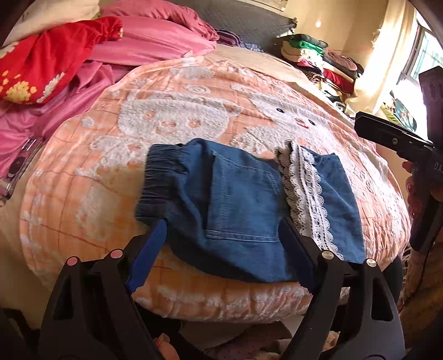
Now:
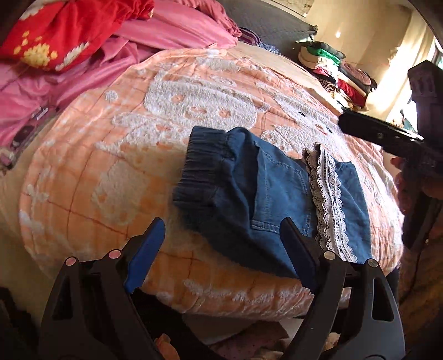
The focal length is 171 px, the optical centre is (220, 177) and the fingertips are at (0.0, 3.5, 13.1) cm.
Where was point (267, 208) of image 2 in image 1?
[223, 217]
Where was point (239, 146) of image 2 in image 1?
[193, 159]
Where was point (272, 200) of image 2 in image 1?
[231, 207]
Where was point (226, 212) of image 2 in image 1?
[178, 225]
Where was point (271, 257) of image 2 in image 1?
[230, 265]
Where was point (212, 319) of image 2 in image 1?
[195, 322]
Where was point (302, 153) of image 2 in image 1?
[275, 153]
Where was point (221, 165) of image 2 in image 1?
[172, 180]
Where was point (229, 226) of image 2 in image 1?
[183, 237]
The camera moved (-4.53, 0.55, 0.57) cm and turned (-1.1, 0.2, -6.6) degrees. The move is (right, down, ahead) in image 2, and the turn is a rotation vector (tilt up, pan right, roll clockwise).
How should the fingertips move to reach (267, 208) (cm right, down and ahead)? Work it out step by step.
In image 1: (223, 217)
Lens distortion: small
With the camera's turn undone = (223, 217) rotated by (1.1, -0.2, 6.6) degrees = (218, 214)
Parallax in x = 218 - 267 = -49 px
Pixels from centre = 218 - 220 = -2 px
Depth = (focal length * move right - pixels from centre * move ahead) / parallax = (171 * (-4.53) - (-2) * 0.57) / (-49) = (-774.63 - (-1.14)) / (-49) = -773.49 / (-49) = 15.8 cm
Right of the camera = (x - centre x) * depth / focal length = (267 - 220) * 15.8 / 171 = 4.3 cm
Down from the camera = (y - centre y) * depth / focal length = (208 - 177) * 15.8 / 171 = 2.9 cm
Offset = (right, down, depth) - fingertips = (4.3, 2.9, 15.8) - (0.0, 3.5, 13.1) = (4.3, -0.6, 2.7) cm
Between the fingers? no
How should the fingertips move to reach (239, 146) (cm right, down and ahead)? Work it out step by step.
In image 1: (193, 159)
Lens distortion: small
With the camera's turn undone = (193, 159) rotated by (1.1, -0.2, 6.6) degrees = (195, 153)
Parallax in x = 195 - 239 = -44 px
Pixels from centre = 195 - 220 = -25 px
Depth = (focal length * move right - pixels from centre * move ahead) / parallax = (171 * (-4.53) - (-25) * 0.57) / (-44) = (-774.63 - (-14.25)) / (-44) = -760.38 / (-44) = 17.3 cm
Right of the camera = (x - centre x) * depth / focal length = (239 - 220) * 17.3 / 171 = 1.9 cm
Down from the camera = (y - centre y) * depth / focal length = (146 - 177) * 17.3 / 171 = -3.1 cm
Offset = (right, down, depth) - fingertips = (1.9, -3.1, 17.3) - (0.0, 3.5, 13.1) = (1.9, -6.6, 4.2) cm
Between the fingers? no
